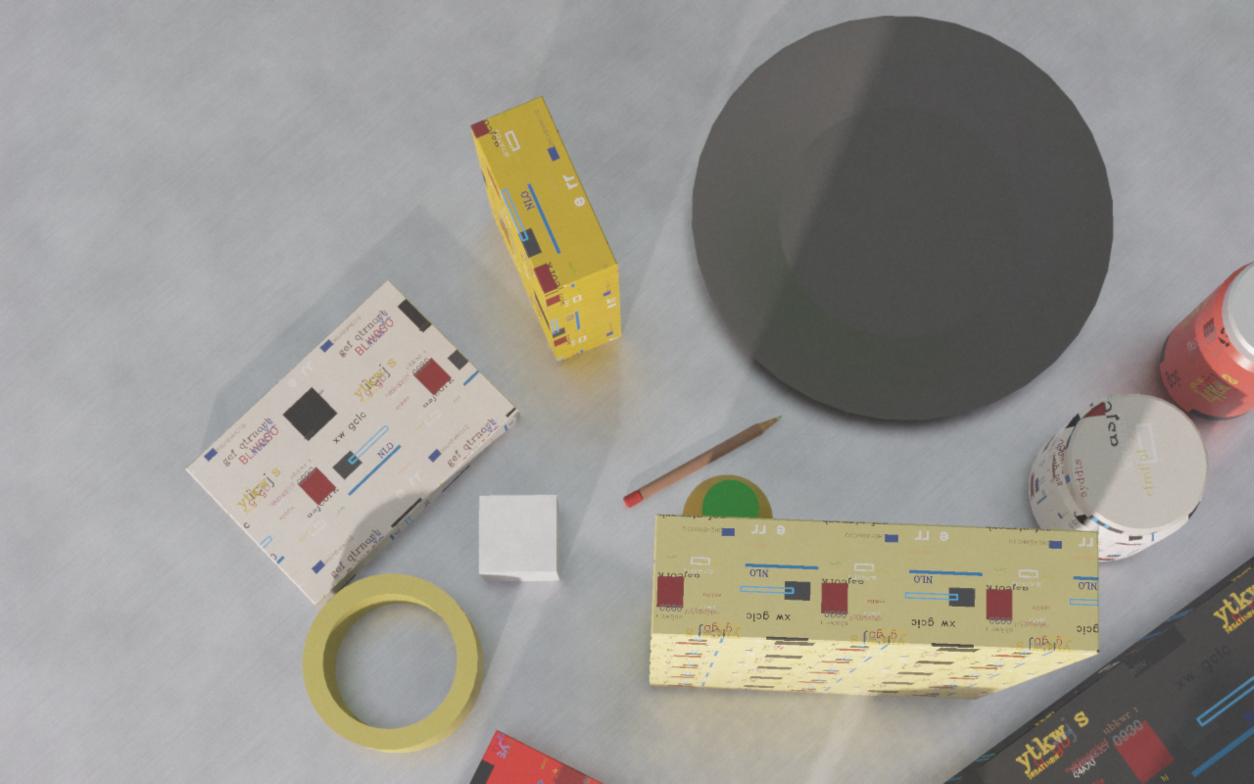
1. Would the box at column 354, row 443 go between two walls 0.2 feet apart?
no
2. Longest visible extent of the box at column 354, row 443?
0.5 feet
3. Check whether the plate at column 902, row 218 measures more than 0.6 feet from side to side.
yes
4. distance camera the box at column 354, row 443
3.9 feet
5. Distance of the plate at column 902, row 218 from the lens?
4.1 feet
